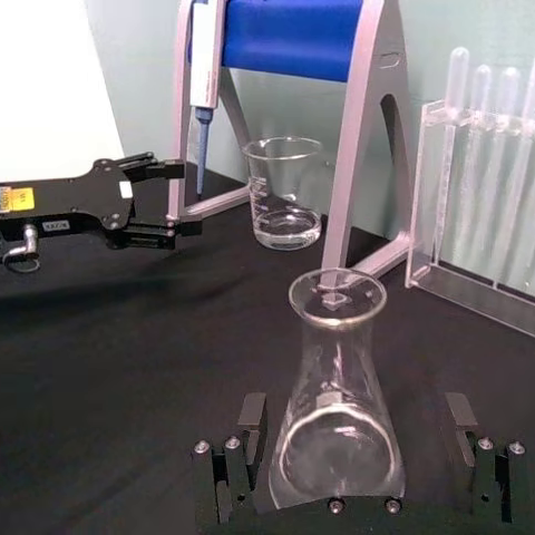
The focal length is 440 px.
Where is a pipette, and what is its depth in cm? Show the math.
Position in the image: (207, 21)
Edges: (191, 96), (218, 98)
Size in the image = √((218 - 191)² + (98 - 96)²) = 27 px
Physical size ≈ 2.9 cm
Depth = focal length × physical size / size in the image = 440 × 2.9 / 27 = 47.3 cm
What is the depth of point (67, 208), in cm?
34.2
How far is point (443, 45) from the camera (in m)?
0.421
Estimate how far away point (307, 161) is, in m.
0.487
